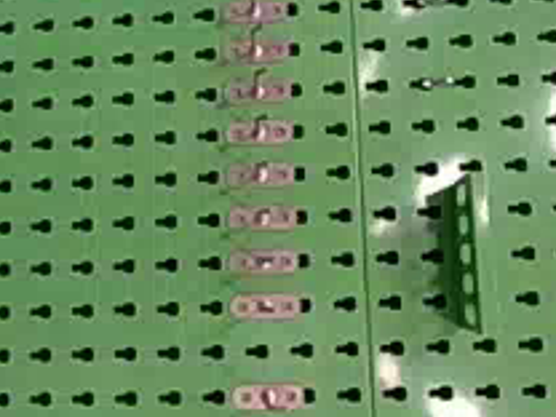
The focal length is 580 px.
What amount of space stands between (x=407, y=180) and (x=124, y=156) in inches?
12.97

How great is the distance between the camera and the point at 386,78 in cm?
68.9

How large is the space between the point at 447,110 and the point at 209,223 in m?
0.304

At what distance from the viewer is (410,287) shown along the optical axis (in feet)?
2.167

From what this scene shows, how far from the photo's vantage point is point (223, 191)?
670 mm

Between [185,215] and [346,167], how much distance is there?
7.72 inches

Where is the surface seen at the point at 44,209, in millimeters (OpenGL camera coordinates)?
(-278, -1, -661)

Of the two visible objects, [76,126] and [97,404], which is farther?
[76,126]

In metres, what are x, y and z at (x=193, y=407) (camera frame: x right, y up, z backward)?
(-0.095, -0.224, -0.637)

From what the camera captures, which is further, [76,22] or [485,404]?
[76,22]

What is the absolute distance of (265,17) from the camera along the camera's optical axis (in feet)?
2.283

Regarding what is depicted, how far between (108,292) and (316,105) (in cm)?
32.6

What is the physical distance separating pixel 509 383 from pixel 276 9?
501mm

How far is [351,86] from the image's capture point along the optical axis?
688 mm

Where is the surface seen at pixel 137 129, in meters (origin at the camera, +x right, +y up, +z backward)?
(-0.168, 0.094, -0.676)

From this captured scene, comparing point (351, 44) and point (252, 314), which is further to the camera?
point (351, 44)

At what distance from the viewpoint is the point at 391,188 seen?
67.4 centimetres

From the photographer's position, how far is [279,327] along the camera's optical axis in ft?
2.137

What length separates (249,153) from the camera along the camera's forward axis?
2.219 ft

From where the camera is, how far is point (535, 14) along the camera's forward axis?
2.309 ft

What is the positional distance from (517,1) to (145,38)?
440 mm
